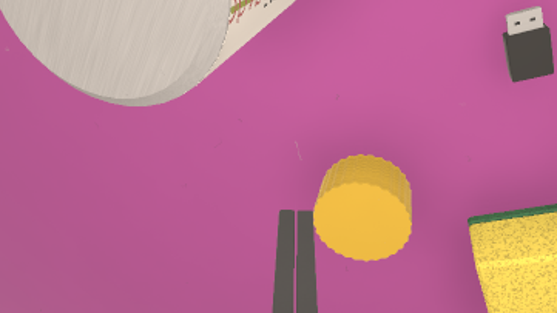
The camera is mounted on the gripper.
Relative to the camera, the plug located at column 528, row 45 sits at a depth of 18.3 centimetres.
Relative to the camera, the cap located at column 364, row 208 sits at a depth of 22.9 centimetres.
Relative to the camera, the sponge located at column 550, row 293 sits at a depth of 21.1 centimetres.
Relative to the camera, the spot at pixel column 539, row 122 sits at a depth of 20.9 centimetres.
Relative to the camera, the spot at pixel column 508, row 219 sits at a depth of 23.2 centimetres.
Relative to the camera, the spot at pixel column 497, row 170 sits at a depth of 22.8 centimetres.
